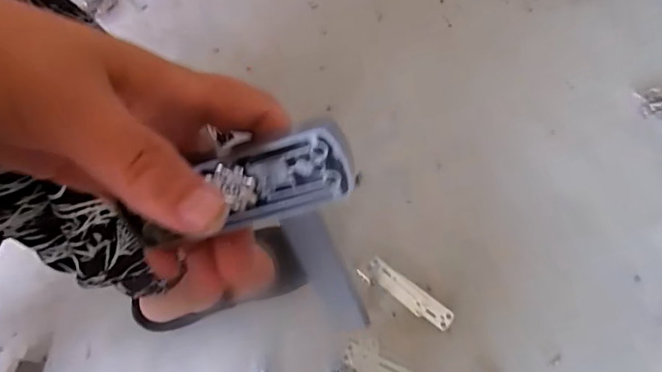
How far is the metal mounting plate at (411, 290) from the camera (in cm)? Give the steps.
Edge pixels: (369, 265), (450, 326)
Physical span ≈ 13.9 cm
Span in pixels = sqrt((450 - 369)^2 + (326 - 265)^2) = 101 px
Focal length ≈ 480 px
Depth = focal length * physical span / span in pixels = 480 * 13.9 / 101 = 66.1 cm
